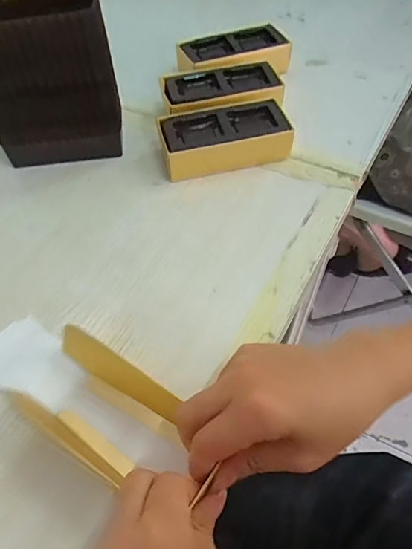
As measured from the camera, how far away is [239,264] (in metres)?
0.35

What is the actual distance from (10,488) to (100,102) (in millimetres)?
313

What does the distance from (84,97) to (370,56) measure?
33.4 centimetres

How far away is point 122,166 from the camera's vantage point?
424 millimetres

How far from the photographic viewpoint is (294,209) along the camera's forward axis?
1.254 feet

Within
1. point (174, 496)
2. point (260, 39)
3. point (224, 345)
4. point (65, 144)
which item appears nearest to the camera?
point (174, 496)

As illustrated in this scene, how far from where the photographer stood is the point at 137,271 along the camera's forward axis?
0.35 meters

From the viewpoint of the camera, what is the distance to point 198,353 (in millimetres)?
304

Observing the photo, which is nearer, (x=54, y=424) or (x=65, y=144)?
(x=54, y=424)

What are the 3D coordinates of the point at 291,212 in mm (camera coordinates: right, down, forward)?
(72, -52, 381)

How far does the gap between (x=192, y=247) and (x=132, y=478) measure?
0.20 metres

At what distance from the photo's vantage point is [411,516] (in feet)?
1.21

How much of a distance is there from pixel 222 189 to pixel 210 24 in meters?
0.43

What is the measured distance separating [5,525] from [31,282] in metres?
0.17

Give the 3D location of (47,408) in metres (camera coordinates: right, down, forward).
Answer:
(-0.103, 0.087, 0.272)

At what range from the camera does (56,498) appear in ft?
0.79

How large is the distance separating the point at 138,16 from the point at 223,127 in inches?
17.33

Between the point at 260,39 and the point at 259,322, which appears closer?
the point at 259,322

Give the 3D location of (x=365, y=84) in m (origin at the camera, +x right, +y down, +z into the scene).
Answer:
(0.172, -0.205, 0.496)

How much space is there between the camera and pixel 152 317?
320mm

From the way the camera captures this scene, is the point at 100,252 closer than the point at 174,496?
No

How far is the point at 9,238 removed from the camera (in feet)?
1.22

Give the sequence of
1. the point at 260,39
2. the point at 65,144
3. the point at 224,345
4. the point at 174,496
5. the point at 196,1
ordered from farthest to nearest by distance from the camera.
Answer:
the point at 196,1
the point at 260,39
the point at 65,144
the point at 224,345
the point at 174,496
